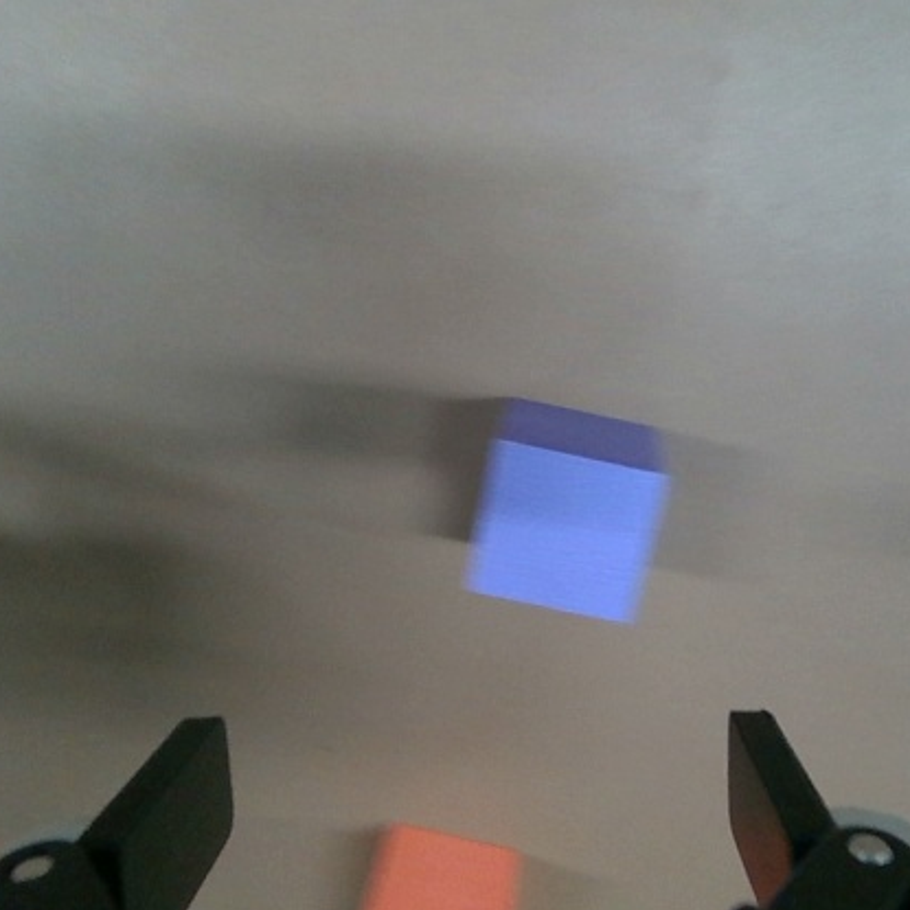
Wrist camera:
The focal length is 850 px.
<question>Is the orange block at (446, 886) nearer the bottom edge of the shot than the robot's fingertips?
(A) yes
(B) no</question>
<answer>A</answer>
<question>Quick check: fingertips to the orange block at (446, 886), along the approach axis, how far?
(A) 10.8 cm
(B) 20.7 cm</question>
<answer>B</answer>
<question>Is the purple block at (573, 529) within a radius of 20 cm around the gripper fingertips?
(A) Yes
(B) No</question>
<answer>A</answer>
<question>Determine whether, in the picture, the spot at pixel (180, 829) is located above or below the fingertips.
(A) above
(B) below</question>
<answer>B</answer>
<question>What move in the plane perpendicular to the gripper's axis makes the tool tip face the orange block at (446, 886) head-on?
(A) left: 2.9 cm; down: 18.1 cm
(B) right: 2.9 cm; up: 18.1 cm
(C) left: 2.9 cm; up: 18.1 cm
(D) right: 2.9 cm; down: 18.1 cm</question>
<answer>A</answer>
